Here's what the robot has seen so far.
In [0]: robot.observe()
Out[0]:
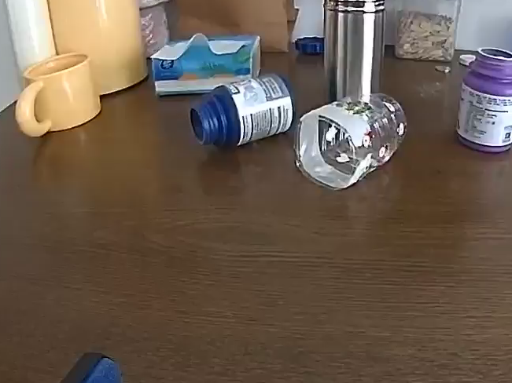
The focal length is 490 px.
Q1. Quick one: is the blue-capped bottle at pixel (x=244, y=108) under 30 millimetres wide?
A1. no

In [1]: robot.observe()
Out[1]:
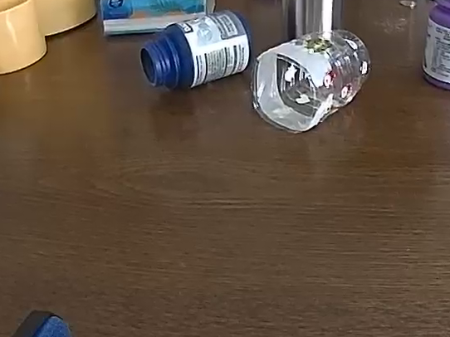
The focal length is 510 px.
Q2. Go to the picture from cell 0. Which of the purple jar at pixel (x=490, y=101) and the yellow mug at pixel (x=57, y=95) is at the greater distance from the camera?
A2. Out of the purple jar at pixel (x=490, y=101) and the yellow mug at pixel (x=57, y=95), the one further from the camera is the yellow mug.

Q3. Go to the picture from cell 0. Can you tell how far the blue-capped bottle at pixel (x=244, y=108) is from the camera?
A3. The range from the camera to the blue-capped bottle at pixel (x=244, y=108) is 459 millimetres.

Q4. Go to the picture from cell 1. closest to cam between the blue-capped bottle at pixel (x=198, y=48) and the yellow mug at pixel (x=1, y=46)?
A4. Of the yellow mug at pixel (x=1, y=46) and the blue-capped bottle at pixel (x=198, y=48), the one nearer the lens is the blue-capped bottle.

